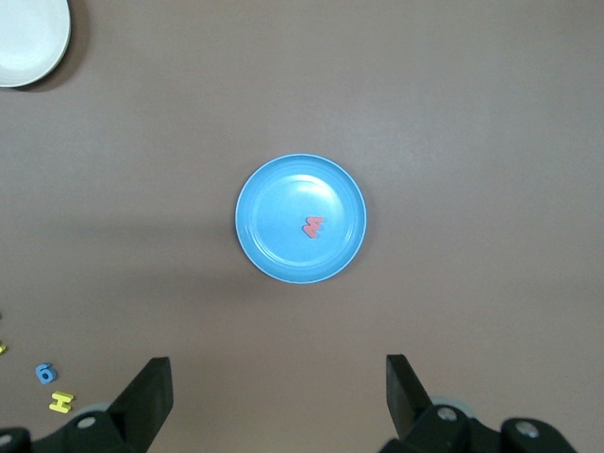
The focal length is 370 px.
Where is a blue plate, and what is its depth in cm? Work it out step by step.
Location: (300, 214)
Opposite edges: (236, 218), (365, 218)
Size in pixels = 365 − 236 = 129 px
Physical size ≈ 19.6 cm
Distance from the camera = focal length × physical size / size in pixels = 370 × 19.6 / 129 = 56.2 cm
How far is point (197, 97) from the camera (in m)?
0.553
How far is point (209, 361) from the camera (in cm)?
60.6
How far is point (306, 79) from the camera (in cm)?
54.8
